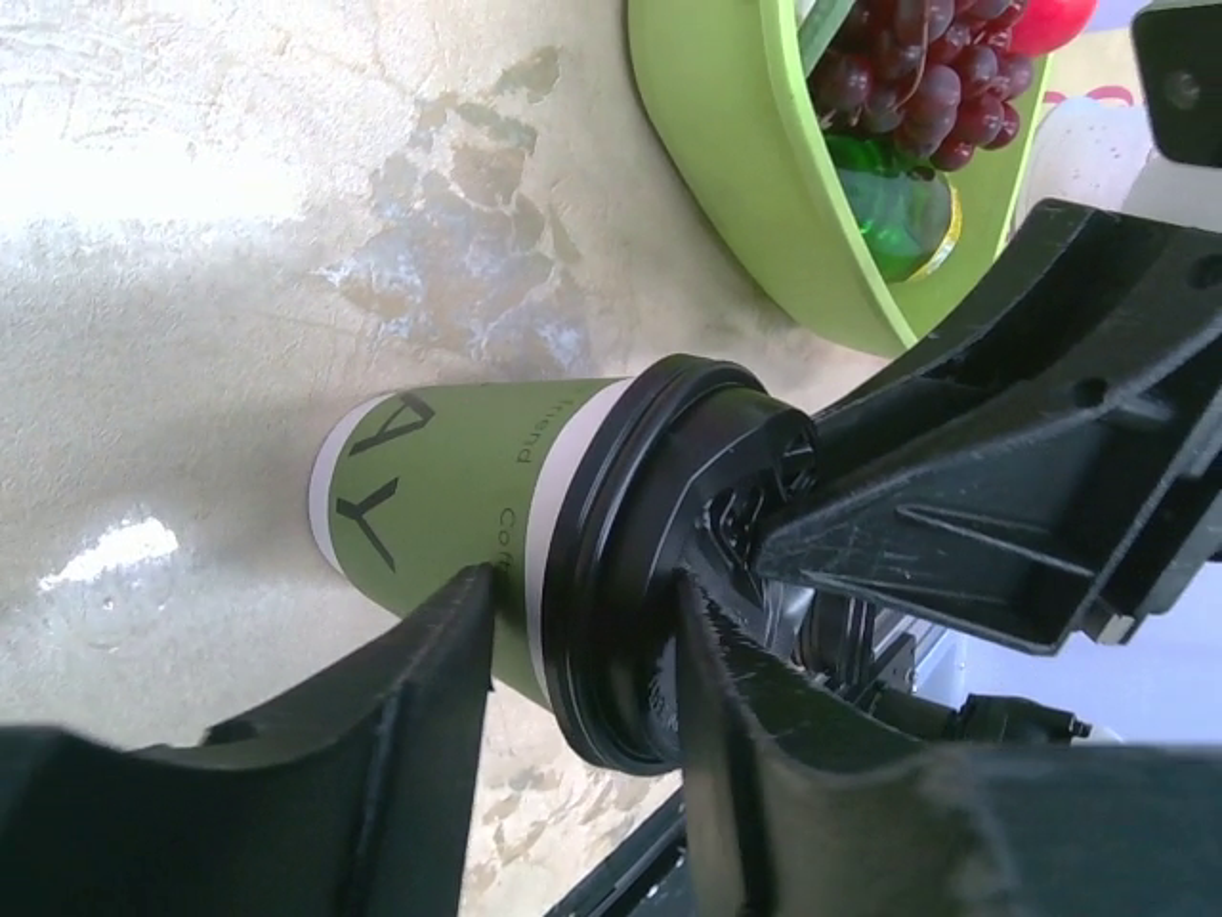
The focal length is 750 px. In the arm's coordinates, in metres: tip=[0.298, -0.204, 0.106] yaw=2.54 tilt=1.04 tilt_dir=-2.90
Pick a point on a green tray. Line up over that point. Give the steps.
Green tray: at (715, 62)
Spot straight below the gripper: (330, 514)
Offset right in the picture: about 0.109 m
Offset up in the picture: about 0.139 m
Picture right, in the arm's axes = (cos(yaw), sin(yaw)) = (cos(2.54), sin(2.54)) = (-0.824, 0.566)
Picture up, in the arm's axes = (-sin(yaw), cos(yaw)) = (-0.566, -0.824)
Move = offset right * picture right + offset up * picture up = 0.109 * (-0.824, 0.566) + 0.139 * (-0.566, -0.824) = (-0.168, -0.053) m
Goal = tip + move = (0.298, -0.204) + (-0.168, -0.053) = (0.130, -0.257) m
Distance to move = sqrt((-0.168)^2 + (-0.053)^2) = 0.176 m
Lined up to begin with (within 0.02 m)? 0.176 >= 0.02, so no
